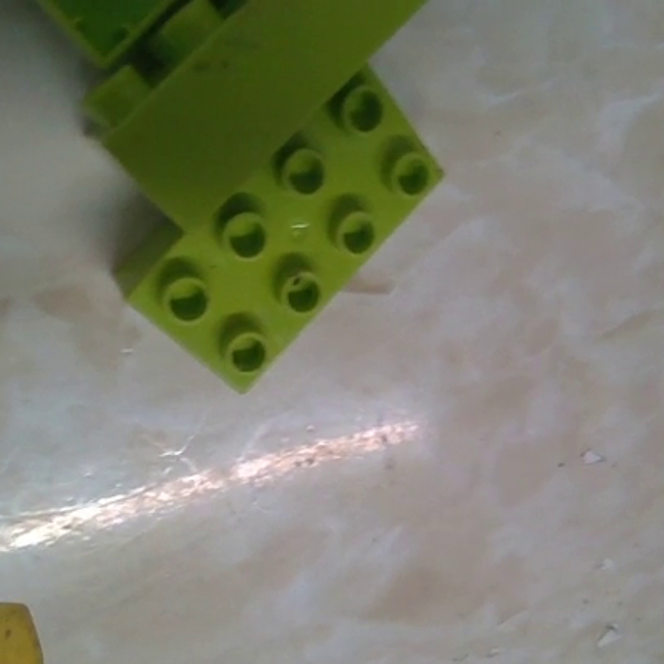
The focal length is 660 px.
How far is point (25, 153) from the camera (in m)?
0.12
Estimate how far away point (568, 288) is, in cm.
19.0
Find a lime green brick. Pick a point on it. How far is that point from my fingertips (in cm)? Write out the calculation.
Where the fingertips would meet: at (363, 642), depth ≈ 9.4 cm
Lime green brick: at (233, 286), depth ≈ 12.7 cm
Ahead = object depth - fingertip depth = 12.7 - 9.4 = 3.3 cm
Right of the fingertips ≈ -2.5 cm
Down from the fingertips ≈ -5.7 cm
Distance = √(ahead² + right² + down²) = √(3.3² + (-2.5)² + (-5.7)²) = 7.0 cm
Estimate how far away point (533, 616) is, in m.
0.24
